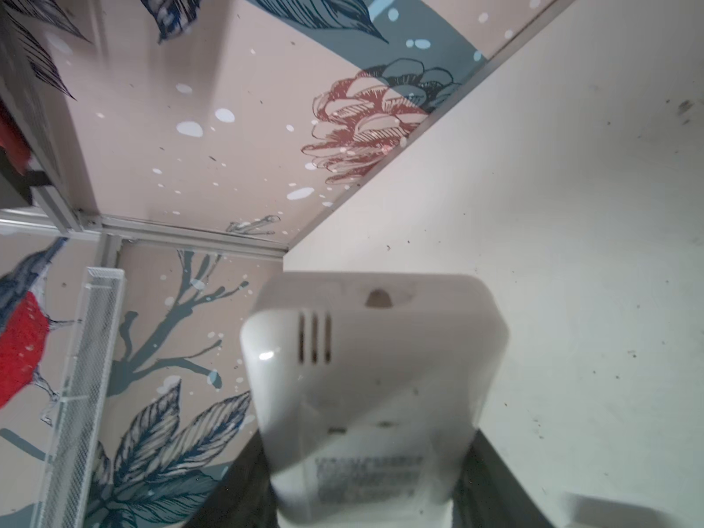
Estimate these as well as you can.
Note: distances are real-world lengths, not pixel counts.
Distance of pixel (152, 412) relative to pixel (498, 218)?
72.7 cm.
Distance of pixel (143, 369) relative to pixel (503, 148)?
74.4 cm.
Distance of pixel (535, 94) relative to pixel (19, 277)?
84.8 cm.
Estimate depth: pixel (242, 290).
76.7 cm.
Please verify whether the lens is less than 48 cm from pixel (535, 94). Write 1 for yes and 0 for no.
1
